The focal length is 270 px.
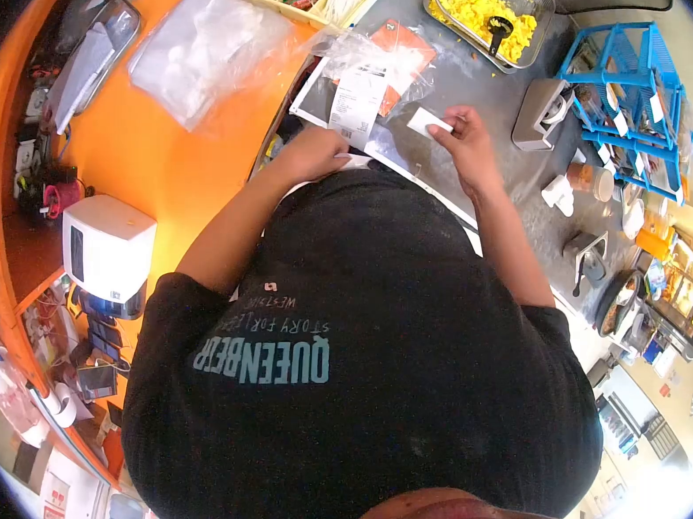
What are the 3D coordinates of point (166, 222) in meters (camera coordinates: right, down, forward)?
(-0.417, -0.085, 0.526)

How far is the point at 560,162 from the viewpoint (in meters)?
0.538

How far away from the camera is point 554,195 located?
0.565 m

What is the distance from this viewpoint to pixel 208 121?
44.3cm

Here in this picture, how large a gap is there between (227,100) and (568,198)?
0.879m

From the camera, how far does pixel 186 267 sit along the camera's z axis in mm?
313

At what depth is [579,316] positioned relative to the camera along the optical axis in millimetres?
2365

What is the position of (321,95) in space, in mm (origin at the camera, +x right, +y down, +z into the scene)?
(-51, -310, 446)

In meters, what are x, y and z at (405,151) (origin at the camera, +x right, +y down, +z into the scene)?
(0.118, -0.221, 0.513)

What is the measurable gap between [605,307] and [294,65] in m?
1.436

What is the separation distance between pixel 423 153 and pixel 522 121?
0.282 meters

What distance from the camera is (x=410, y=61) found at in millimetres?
360

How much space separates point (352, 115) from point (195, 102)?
321mm

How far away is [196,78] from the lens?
15.05 inches

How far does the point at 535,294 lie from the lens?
1.026 feet

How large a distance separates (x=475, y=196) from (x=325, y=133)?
0.799 ft

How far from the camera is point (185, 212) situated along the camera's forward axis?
524 mm
